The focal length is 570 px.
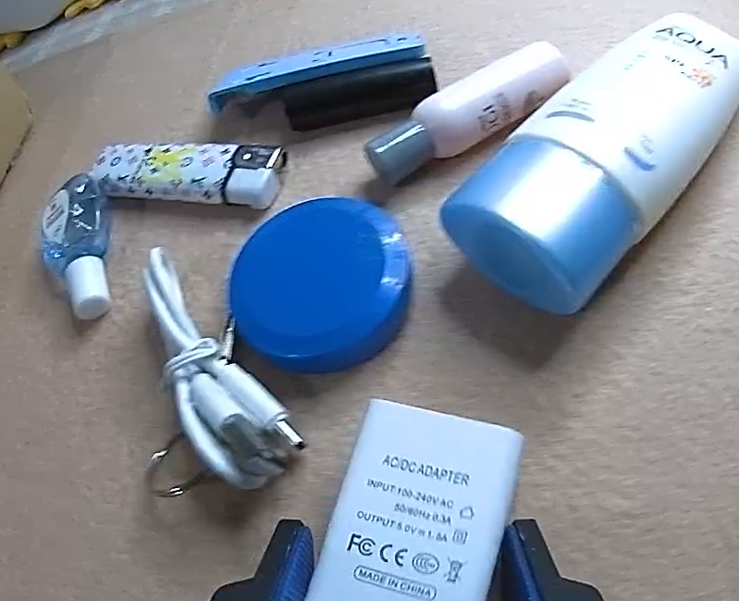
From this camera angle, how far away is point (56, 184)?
0.716ft

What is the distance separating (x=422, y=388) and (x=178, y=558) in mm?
78

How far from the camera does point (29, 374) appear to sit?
0.562 feet

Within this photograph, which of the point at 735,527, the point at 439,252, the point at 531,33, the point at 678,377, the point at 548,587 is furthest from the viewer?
the point at 531,33

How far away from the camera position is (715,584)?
103mm

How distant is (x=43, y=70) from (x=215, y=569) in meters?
0.301

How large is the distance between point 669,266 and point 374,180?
0.302ft

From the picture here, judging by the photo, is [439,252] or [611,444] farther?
[439,252]

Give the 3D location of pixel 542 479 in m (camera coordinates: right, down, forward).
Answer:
(0.040, 0.041, 0.124)

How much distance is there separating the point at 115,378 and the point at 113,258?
0.154 ft

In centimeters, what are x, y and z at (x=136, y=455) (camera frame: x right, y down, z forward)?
(-6.7, 4.2, 14.8)

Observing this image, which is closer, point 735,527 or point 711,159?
point 735,527

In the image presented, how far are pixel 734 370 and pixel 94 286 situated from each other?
7.47 inches

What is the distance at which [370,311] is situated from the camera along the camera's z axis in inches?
5.51

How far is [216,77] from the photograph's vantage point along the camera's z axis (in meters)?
0.227

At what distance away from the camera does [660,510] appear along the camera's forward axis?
11.5 cm

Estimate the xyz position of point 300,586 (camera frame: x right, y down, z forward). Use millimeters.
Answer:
(-14, 56, 102)

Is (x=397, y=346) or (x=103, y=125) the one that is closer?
(x=397, y=346)

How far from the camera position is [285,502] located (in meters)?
0.134

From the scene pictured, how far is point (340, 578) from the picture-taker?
0.333ft

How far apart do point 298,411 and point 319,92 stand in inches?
4.20

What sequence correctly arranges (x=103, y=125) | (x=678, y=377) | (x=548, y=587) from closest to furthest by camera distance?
(x=548, y=587) → (x=678, y=377) → (x=103, y=125)

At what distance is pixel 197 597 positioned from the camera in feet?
0.412
